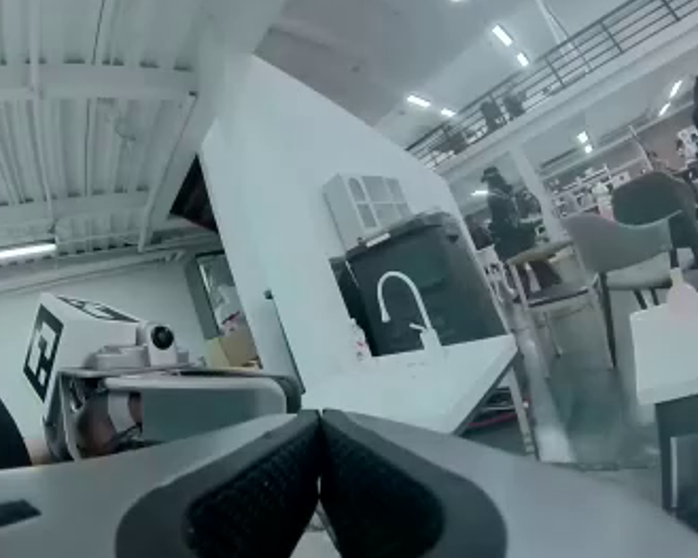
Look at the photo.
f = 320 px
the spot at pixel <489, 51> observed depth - 559.1 centimeters
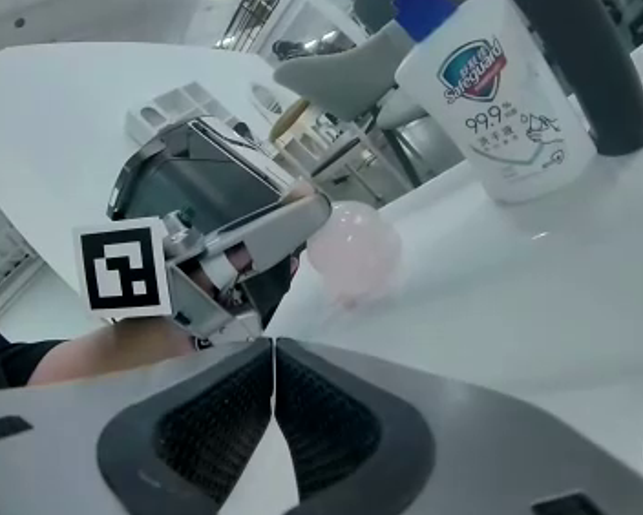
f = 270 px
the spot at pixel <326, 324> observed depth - 25.6 centimeters
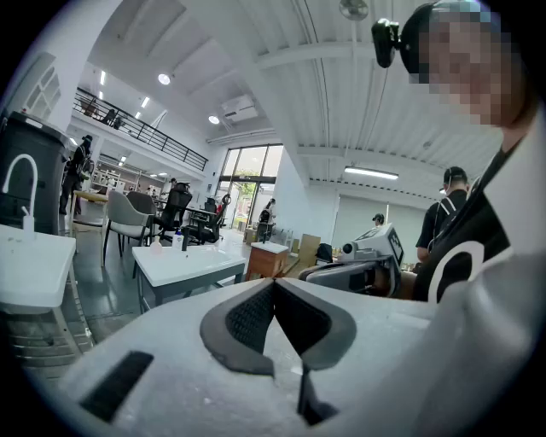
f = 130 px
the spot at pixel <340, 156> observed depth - 232.7 centimeters
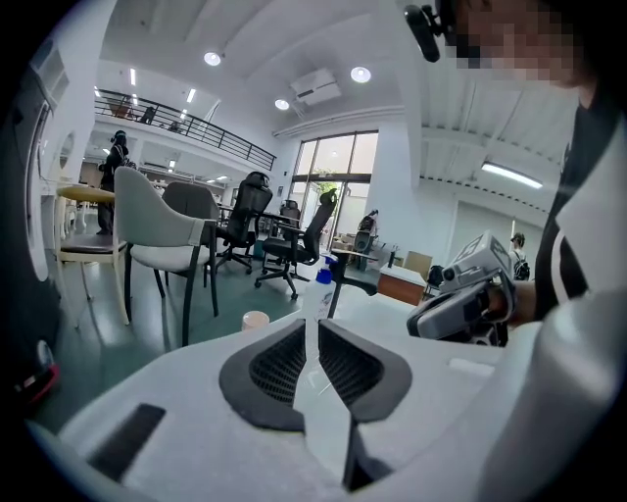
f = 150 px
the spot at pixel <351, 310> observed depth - 42.7 centimeters
